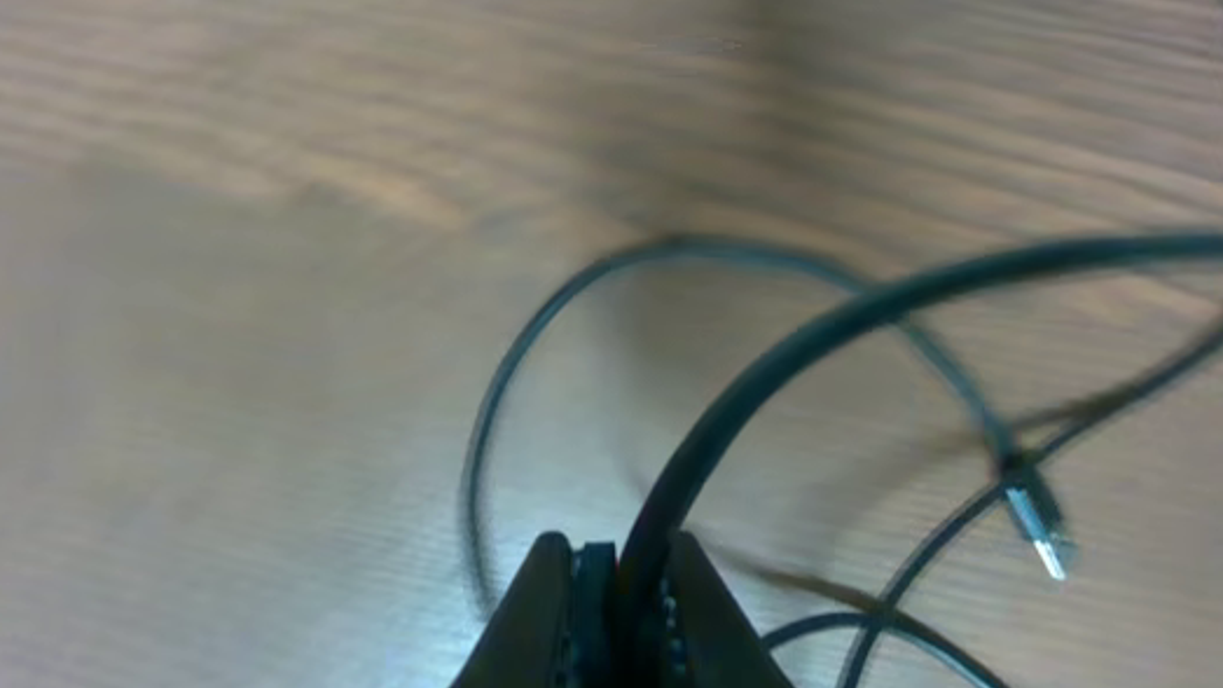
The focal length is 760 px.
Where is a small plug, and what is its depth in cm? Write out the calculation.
Pixel: (1027, 494)
Endpoints: (1012, 464), (1067, 574)
Apparent span = sqrt((1067 - 1012)^2 + (574 - 464)^2) = 123 px
Real span ≈ 3.6 cm
Depth = focal length * real span / apparent span = 760 * 3.6 / 123 = 22.2 cm
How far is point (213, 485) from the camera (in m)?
0.24
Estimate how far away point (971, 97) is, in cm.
24.2
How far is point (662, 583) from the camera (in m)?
0.08
